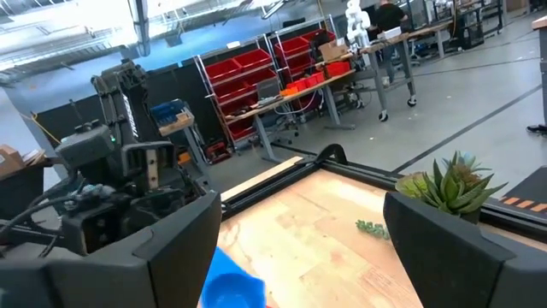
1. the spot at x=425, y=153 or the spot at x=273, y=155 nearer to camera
The spot at x=425, y=153
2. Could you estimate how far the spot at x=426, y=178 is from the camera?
13.7 inches
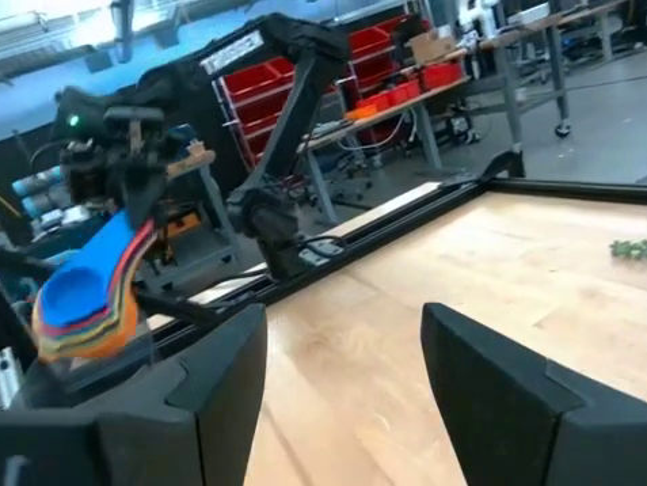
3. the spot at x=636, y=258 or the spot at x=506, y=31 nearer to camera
The spot at x=636, y=258
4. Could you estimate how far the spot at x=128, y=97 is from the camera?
18.0 inches
